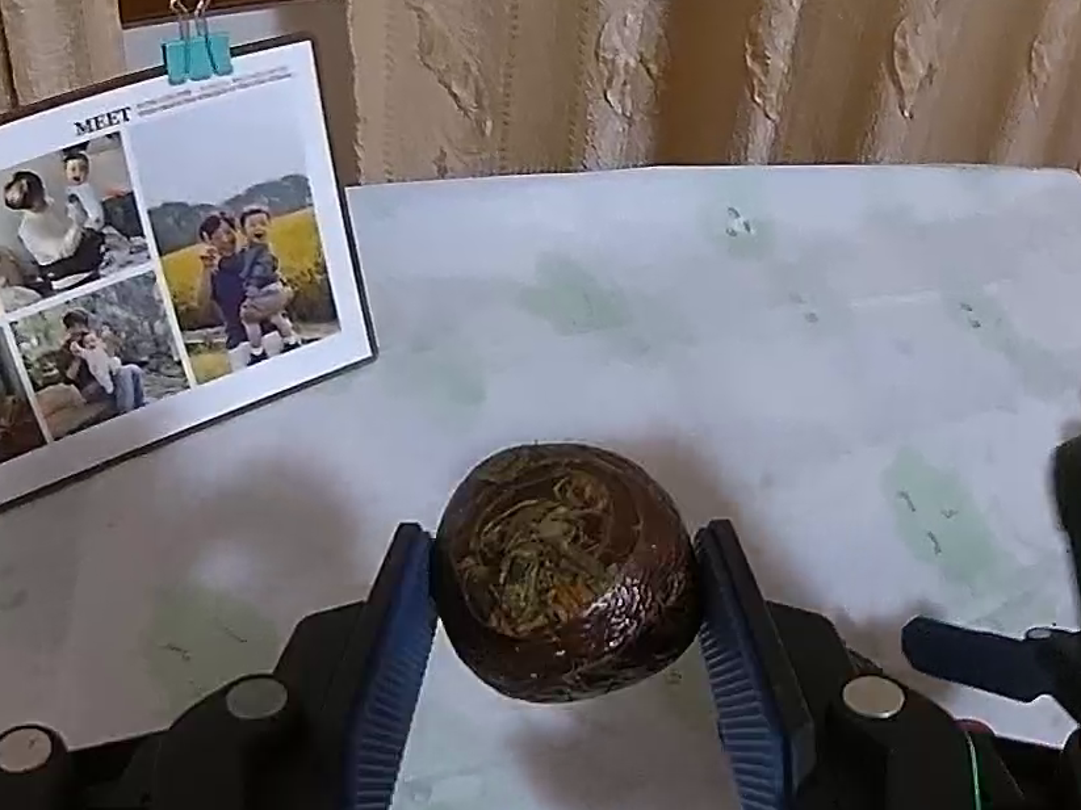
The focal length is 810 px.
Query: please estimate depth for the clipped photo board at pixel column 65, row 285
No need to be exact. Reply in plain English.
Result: From where the picture was taken, the clipped photo board at pixel column 65, row 285 is about 26 cm away.
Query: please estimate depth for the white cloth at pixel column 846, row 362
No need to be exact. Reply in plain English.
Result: From where the picture was taken, the white cloth at pixel column 846, row 362 is about 37 cm away.
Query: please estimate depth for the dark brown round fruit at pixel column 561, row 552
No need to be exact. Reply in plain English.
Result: From where the picture was taken, the dark brown round fruit at pixel column 561, row 552 is about 11 cm away.
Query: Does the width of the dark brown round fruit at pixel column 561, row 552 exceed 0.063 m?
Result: No
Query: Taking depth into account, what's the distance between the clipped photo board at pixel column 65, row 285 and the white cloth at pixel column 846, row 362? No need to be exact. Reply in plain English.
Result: Measured point to point, the clipped photo board at pixel column 65, row 285 and the white cloth at pixel column 846, row 362 are 34 cm apart.
